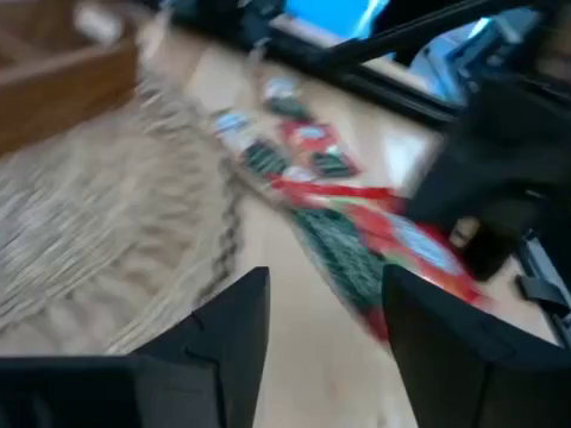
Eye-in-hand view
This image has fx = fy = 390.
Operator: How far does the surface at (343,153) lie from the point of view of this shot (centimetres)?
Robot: Roughly 40cm.
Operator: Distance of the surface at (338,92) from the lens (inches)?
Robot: It's 20in away.
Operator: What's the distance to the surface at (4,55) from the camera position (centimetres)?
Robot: About 23cm from the camera.
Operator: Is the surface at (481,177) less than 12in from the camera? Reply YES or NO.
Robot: YES
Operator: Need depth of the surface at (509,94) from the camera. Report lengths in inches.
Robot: Approximately 7in.
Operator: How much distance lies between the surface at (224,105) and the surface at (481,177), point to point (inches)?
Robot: Somewhere around 11in.
